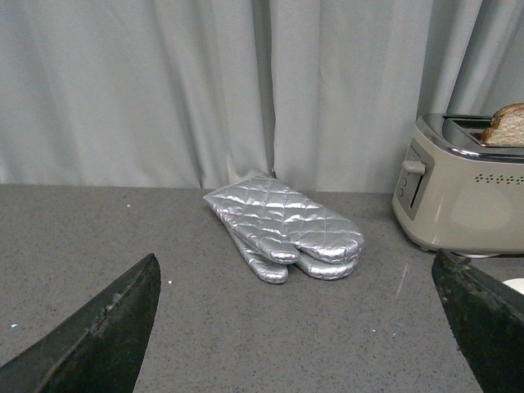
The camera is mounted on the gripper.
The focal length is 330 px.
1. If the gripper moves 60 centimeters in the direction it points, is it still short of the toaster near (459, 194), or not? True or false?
False.
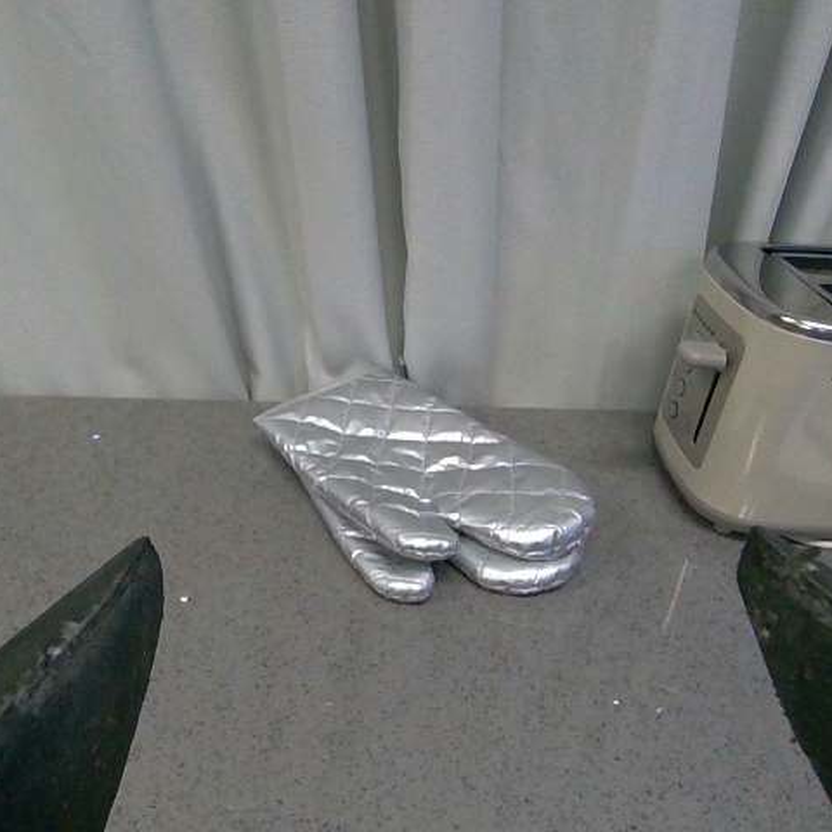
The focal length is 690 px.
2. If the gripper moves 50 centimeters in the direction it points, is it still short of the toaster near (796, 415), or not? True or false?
False.
